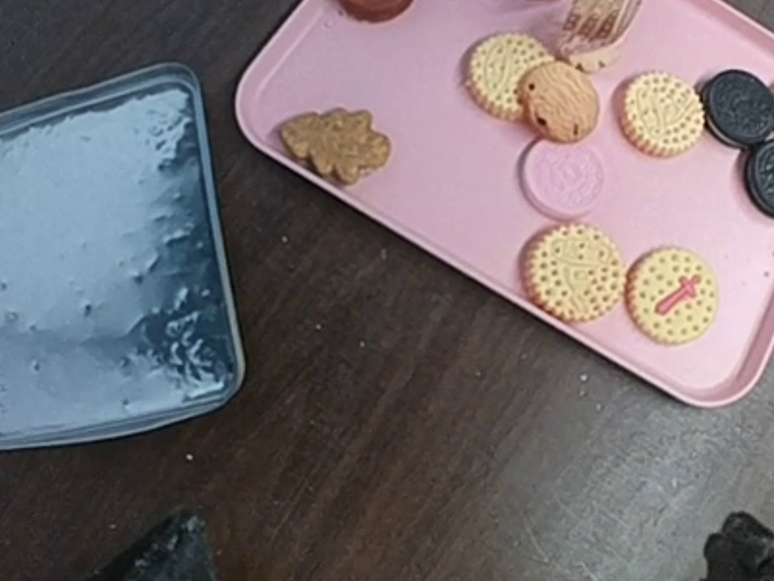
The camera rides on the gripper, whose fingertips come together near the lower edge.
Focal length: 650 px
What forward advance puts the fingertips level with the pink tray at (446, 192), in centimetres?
approximately 23.6 centimeters

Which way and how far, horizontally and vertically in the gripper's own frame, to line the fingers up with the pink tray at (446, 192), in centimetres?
left by 0.6 centimeters / down by 3.3 centimeters

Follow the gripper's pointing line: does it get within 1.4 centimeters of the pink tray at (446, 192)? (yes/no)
no

